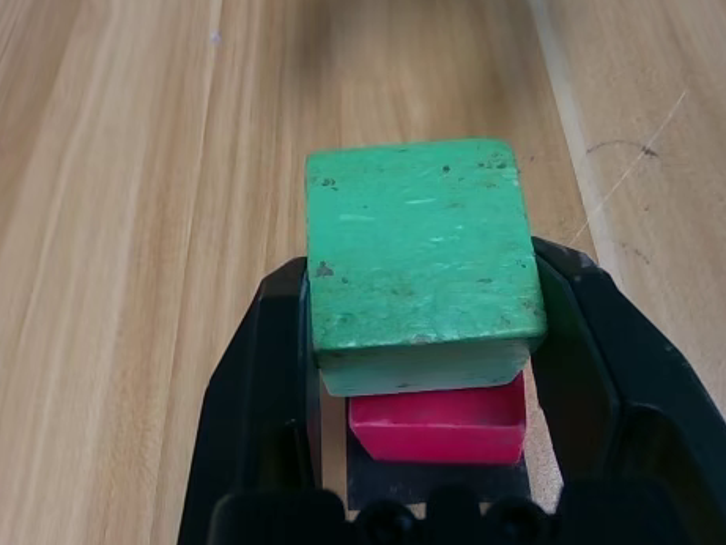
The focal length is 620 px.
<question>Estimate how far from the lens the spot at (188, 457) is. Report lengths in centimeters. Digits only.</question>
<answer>18.6</answer>
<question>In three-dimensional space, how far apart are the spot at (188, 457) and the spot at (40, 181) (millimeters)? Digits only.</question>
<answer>137</answer>
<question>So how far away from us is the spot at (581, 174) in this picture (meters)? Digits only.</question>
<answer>0.215</answer>
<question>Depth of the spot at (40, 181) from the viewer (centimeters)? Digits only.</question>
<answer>24.9</answer>
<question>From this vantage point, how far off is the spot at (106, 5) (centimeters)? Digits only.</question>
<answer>29.8</answer>
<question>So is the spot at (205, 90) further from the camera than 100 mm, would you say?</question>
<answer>yep</answer>
